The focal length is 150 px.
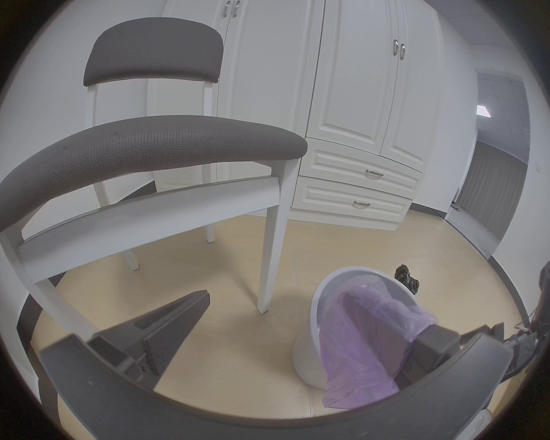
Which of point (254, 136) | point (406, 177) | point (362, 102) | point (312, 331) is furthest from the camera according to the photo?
point (406, 177)

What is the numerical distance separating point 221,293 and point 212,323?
0.337 ft

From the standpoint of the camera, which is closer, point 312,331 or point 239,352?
point 312,331

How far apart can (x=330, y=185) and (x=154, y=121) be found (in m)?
0.76

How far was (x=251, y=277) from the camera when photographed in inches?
19.59

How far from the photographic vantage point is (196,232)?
0.66 m

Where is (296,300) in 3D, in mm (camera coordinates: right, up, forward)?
(69, -259, 442)

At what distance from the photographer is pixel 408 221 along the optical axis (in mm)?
1116

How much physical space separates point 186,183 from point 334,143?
77.2 centimetres

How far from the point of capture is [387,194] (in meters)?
0.74

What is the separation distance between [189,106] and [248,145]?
0.71m

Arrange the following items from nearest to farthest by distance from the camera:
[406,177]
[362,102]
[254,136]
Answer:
1. [254,136]
2. [362,102]
3. [406,177]

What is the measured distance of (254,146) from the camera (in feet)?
0.37

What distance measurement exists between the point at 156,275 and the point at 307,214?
774mm

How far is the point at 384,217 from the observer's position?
827 millimetres

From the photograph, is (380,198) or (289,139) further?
(380,198)

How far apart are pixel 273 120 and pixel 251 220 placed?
0.51 meters

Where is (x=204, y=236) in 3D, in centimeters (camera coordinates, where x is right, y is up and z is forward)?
(-32.7, -7.1, 64.4)

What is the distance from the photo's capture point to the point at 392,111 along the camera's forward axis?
0.50 meters

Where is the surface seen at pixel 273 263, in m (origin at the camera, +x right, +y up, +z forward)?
(-0.001, -0.082, 0.276)

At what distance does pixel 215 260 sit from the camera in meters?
0.54

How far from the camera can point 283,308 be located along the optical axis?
0.41 metres

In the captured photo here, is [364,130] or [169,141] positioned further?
[364,130]
